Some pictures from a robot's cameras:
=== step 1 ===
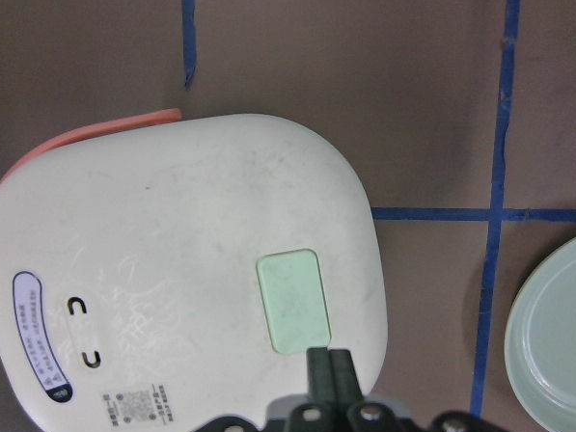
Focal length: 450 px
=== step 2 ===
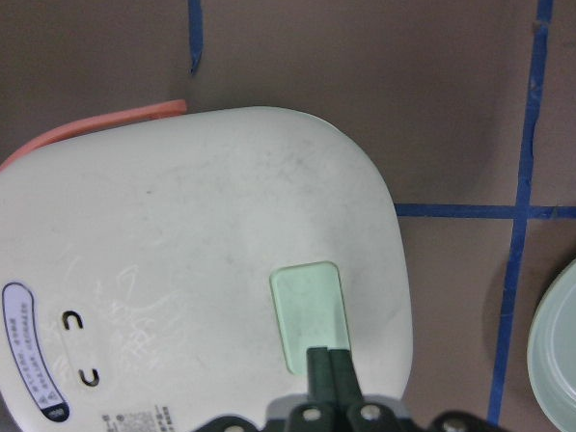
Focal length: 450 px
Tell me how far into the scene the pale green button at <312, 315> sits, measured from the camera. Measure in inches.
Approximately 6.6 inches
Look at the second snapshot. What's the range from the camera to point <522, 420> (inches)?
Approximately 14.8 inches
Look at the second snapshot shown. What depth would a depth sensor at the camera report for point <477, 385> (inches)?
Approximately 14.6 inches
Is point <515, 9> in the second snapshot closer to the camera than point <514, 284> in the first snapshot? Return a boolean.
True
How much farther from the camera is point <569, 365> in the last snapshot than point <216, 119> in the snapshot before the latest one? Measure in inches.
5.9 inches
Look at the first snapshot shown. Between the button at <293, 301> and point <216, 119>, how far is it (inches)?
Approximately 3.4 inches
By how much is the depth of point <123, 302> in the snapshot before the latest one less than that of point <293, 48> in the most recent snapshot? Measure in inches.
5.1 inches
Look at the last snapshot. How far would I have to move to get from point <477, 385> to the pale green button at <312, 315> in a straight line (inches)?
Approximately 10.7 inches
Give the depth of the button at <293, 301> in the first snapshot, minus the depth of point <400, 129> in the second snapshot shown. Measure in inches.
-5.5 inches
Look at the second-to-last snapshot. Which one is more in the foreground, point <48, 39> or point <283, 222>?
Point <283, 222>
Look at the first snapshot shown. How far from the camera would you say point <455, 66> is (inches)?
Approximately 13.2 inches
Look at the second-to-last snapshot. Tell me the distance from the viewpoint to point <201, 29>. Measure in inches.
Approximately 13.6 inches
